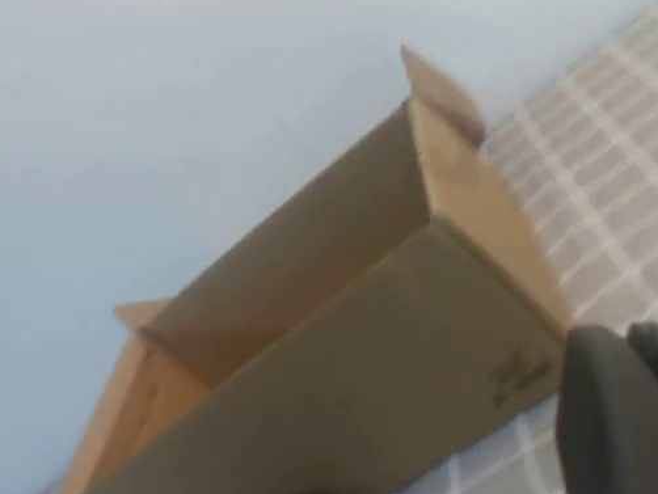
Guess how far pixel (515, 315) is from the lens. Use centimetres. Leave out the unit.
41.1

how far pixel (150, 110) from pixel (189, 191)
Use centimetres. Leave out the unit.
9.4

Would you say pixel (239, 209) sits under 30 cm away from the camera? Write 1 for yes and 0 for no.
0

